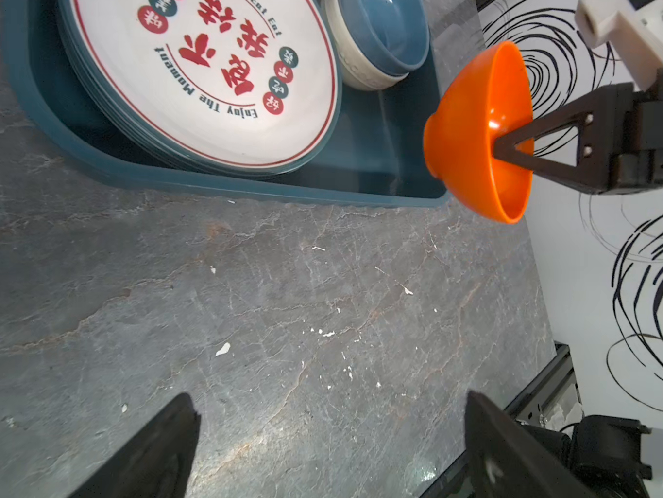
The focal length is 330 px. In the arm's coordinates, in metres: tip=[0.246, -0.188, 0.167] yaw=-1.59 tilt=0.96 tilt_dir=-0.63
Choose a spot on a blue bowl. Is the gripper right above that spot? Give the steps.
Blue bowl: at (384, 5)
Going straight down, the gripper lands at: (172, 360)
Offset right in the image ≈ 0.157 m
Offset up in the image ≈ 0.326 m
Image right, in the arm's axes = (cos(yaw), sin(yaw)) = (cos(-1.59), sin(-1.59)) = (-0.019, -1.000)
Image up, in the arm's axes = (-sin(yaw), cos(yaw)) = (1.000, -0.019)
Move = offset right × image right + offset up × image up = 0.157 × (-0.019, -1.000) + 0.326 × (1.000, -0.019) = (0.323, -0.163) m
New position = tip + move = (0.246, -0.188) + (0.323, -0.163) = (0.569, -0.351) m
Distance to move = √(0.323² + (-0.163)²) = 0.362 m
Lined up (within 0.02 m)? 0.362 ≥ 0.02, so no
